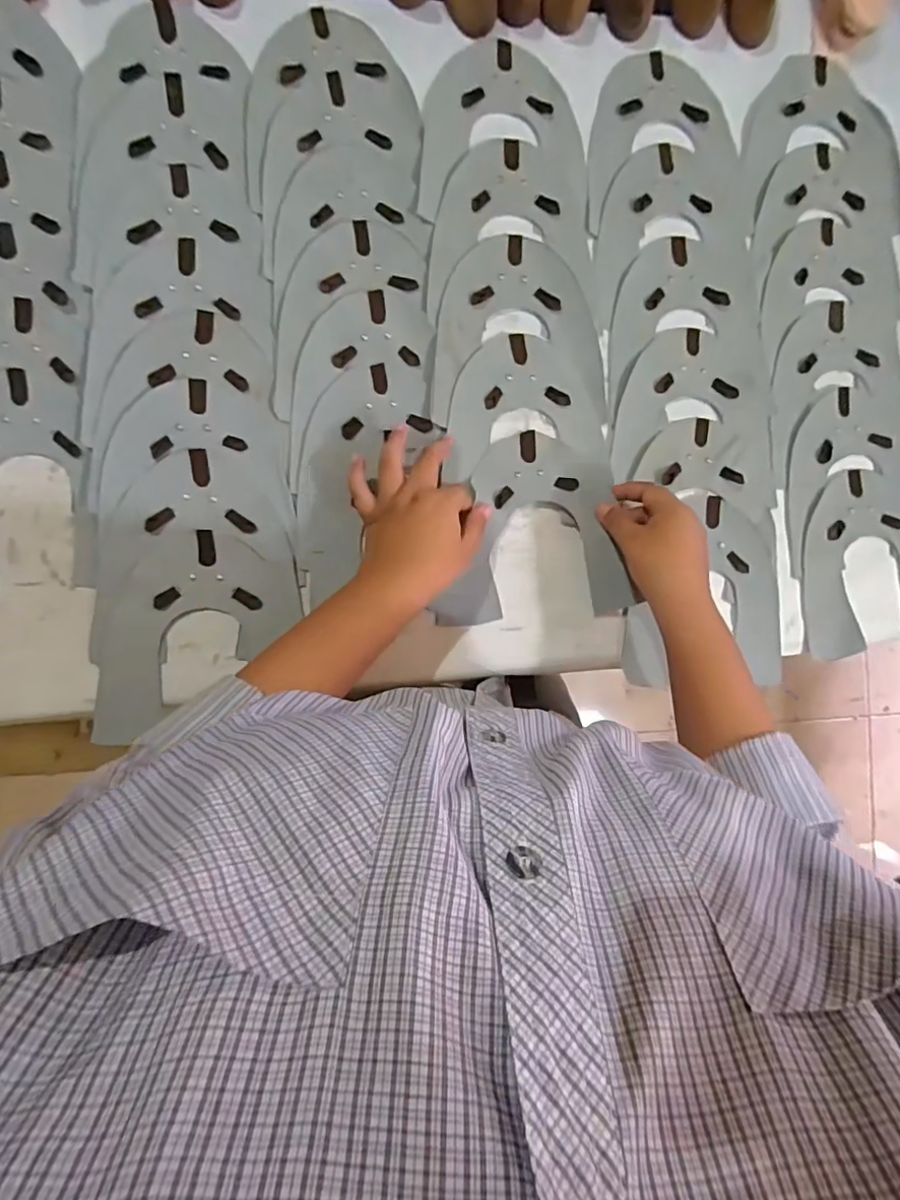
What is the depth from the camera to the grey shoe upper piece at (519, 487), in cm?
47.6
